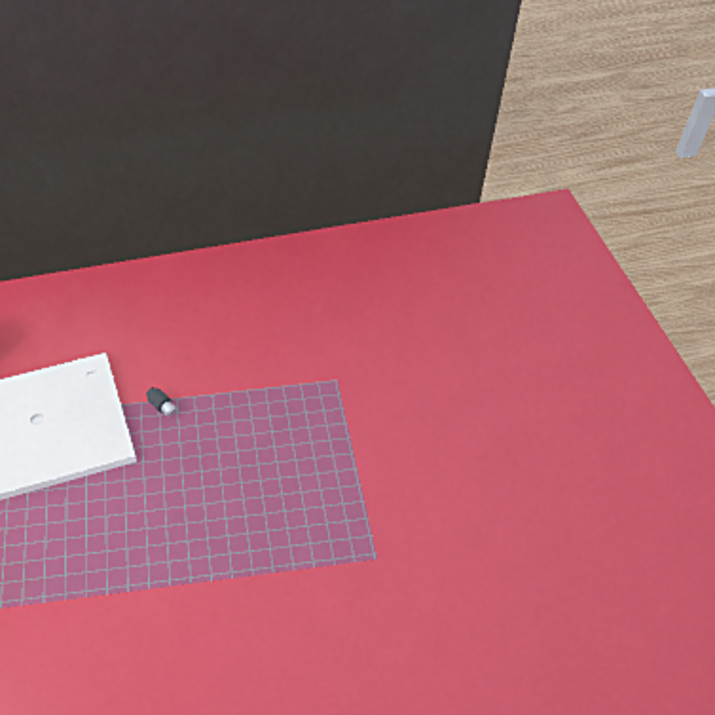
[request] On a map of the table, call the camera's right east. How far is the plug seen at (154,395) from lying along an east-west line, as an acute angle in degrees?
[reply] 44
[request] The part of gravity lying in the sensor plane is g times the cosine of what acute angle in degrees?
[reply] 50
